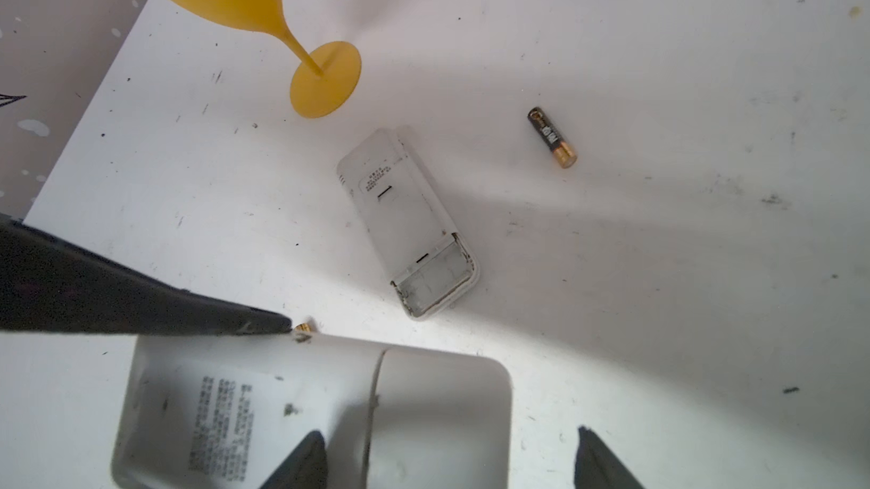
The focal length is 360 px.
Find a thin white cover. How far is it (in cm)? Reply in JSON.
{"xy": [409, 223], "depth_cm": 23.2}
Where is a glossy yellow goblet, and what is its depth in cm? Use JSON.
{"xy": [325, 79], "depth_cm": 31.6}
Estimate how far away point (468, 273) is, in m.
0.218
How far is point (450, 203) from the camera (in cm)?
24.4
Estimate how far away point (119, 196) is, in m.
0.383
